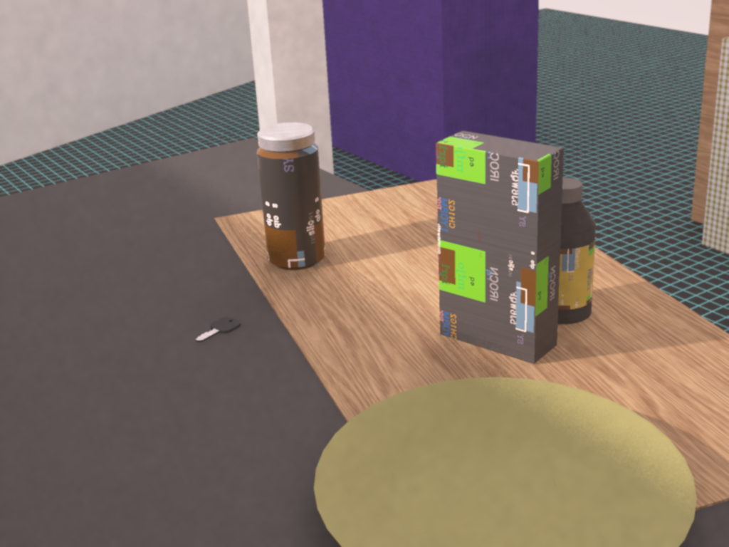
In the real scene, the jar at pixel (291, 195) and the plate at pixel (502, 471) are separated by forty centimetres, point to point.
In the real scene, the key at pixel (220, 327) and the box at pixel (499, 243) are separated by twenty-eight centimetres, point to point.
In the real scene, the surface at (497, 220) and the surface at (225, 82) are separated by four hundred sixty-five centimetres, point to point.
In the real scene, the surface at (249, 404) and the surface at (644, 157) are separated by three hundred forty-one centimetres, point to point.
